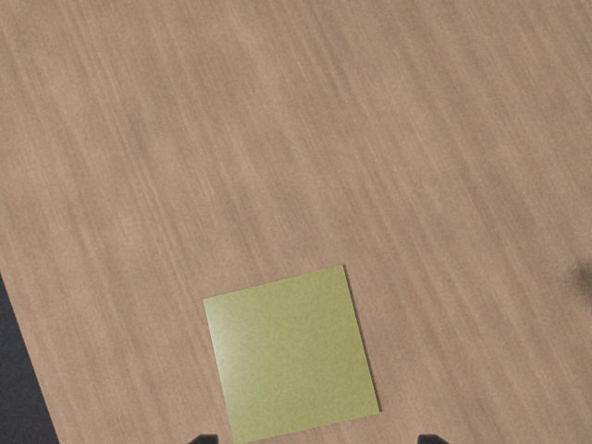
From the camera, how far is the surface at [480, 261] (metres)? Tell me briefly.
It's about 0.371 metres away.

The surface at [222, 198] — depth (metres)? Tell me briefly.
About 0.398 metres.

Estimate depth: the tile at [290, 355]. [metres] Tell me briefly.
0.377 metres from the camera.

